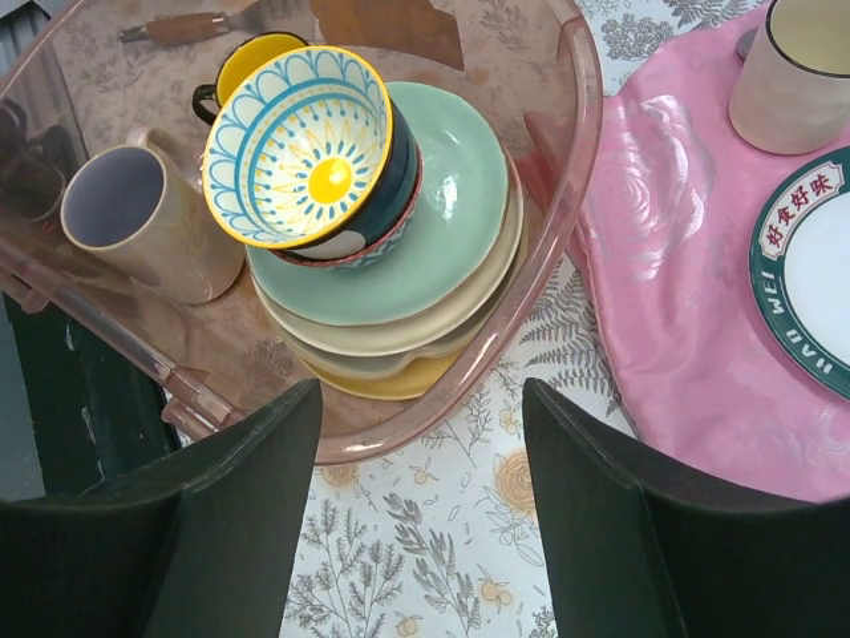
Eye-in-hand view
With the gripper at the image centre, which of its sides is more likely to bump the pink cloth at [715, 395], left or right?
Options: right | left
right
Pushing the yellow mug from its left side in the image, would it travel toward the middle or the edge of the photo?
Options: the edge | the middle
the middle
